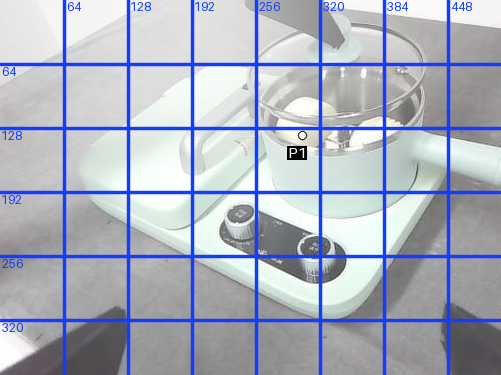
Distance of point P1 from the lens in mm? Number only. 435
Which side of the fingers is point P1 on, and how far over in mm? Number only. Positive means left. -17
